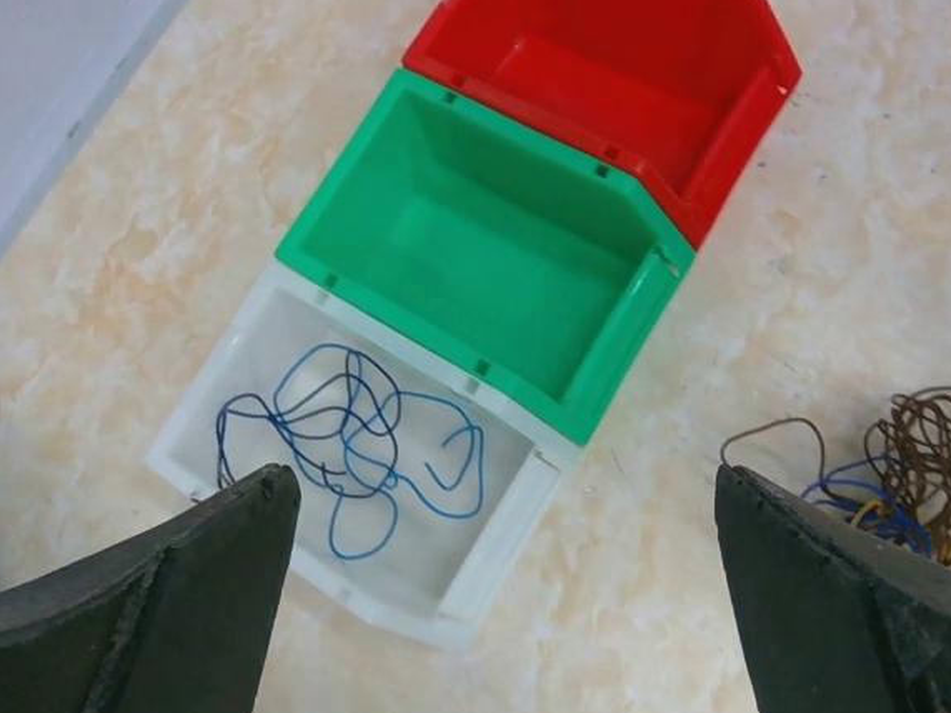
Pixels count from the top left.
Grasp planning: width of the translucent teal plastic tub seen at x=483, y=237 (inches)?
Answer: 4.7
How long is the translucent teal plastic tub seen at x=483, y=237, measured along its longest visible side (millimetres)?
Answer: 181
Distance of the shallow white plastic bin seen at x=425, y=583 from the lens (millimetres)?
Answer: 392
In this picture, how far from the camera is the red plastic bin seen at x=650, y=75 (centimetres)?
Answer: 43.5
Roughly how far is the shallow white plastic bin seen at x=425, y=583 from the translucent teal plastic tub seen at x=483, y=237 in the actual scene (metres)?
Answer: 0.203
